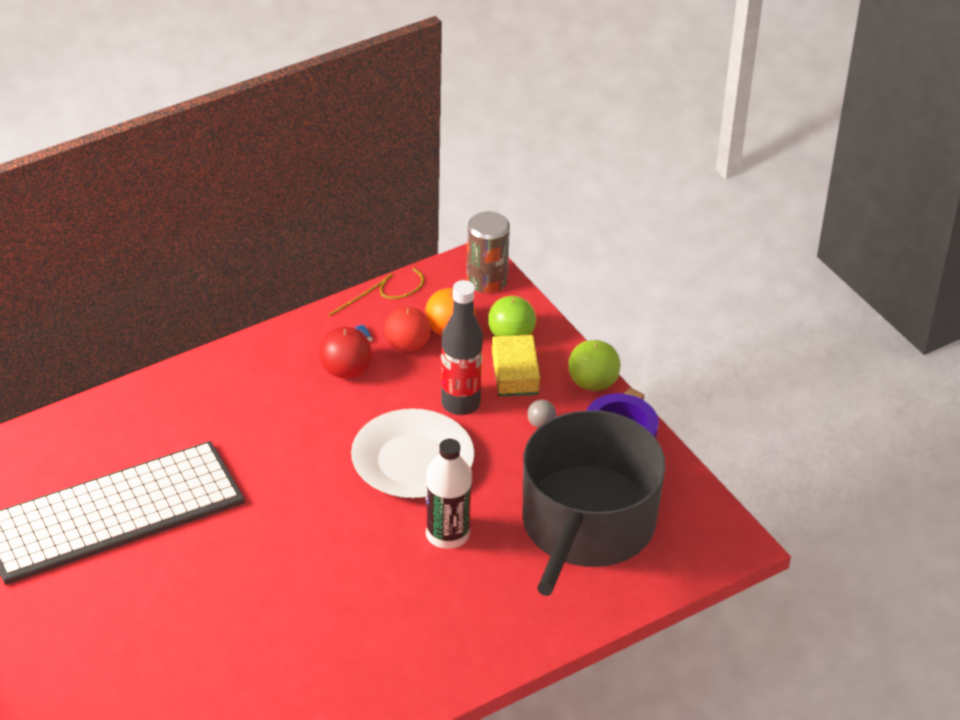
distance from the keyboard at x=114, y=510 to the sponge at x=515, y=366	0.6 m
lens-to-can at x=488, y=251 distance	3.5 m
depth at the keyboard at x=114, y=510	3.2 m
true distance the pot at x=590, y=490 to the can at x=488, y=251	0.5 m
